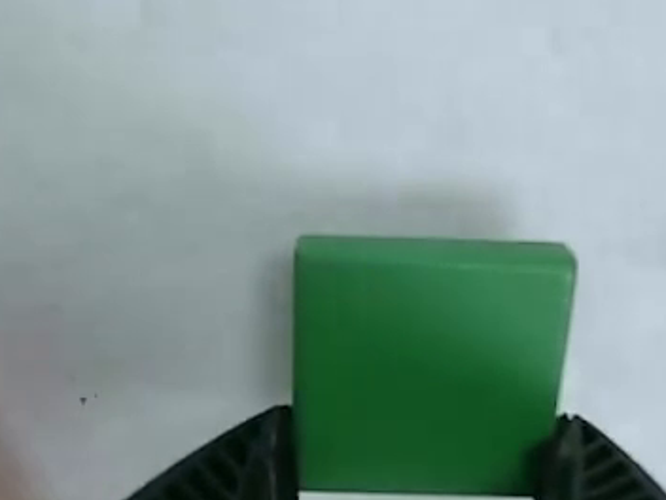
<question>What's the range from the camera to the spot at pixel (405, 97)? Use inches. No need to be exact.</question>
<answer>The camera is separated from the spot at pixel (405, 97) by 4 in.</answer>
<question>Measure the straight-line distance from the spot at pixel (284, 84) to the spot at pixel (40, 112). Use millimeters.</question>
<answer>The 3D distance between the spot at pixel (284, 84) and the spot at pixel (40, 112) comes to 33 mm.</answer>
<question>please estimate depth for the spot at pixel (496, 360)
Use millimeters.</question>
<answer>Relative to the camera, the spot at pixel (496, 360) sits at a depth of 110 mm.</answer>
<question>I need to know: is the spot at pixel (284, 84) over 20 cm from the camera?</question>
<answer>No.</answer>
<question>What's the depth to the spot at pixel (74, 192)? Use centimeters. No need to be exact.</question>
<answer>The spot at pixel (74, 192) lies at roughly 12 cm from the camera.</answer>
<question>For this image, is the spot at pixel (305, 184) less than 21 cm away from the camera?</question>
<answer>Yes.</answer>
